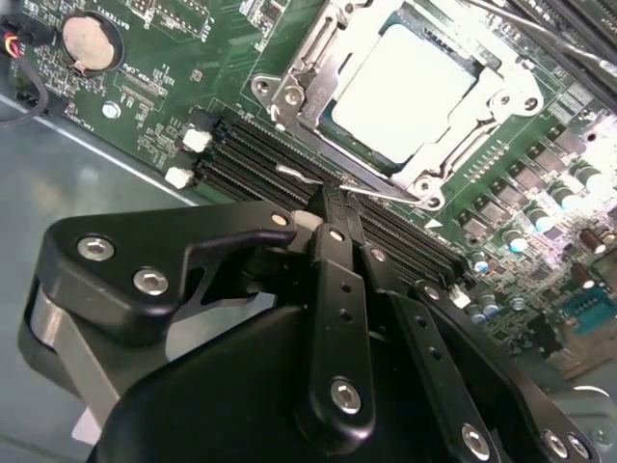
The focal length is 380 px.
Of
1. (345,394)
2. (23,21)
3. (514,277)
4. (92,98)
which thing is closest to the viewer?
(345,394)

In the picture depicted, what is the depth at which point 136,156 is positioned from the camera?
0.18 m

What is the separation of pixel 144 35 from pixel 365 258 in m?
0.12

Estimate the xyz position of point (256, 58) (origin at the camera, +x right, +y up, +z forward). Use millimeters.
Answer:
(-20, 69, 152)

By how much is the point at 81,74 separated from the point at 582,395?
0.887 ft

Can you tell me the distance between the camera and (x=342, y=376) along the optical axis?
0.07 meters

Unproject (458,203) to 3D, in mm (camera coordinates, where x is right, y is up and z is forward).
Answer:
(72, 13, 180)

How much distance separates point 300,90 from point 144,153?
82 mm

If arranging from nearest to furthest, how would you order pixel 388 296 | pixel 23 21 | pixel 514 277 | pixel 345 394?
1. pixel 345 394
2. pixel 388 296
3. pixel 23 21
4. pixel 514 277

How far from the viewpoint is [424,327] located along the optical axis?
0.301 ft

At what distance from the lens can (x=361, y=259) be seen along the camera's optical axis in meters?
0.12

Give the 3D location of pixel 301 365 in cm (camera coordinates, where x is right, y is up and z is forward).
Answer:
(-0.1, -2.5, 7.0)

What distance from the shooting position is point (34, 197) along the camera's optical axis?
18.9 cm

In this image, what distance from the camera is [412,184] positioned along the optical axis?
17.1 cm

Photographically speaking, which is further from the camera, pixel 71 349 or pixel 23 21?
pixel 23 21

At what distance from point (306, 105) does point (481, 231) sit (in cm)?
10.0

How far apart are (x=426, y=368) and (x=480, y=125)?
0.378ft

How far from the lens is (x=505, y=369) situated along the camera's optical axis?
3.69 inches

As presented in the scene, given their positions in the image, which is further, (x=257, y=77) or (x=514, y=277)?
(x=514, y=277)

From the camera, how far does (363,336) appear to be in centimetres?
7.9

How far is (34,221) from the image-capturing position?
0.20m

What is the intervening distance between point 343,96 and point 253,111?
0.04 m

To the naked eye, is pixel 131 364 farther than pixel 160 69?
No
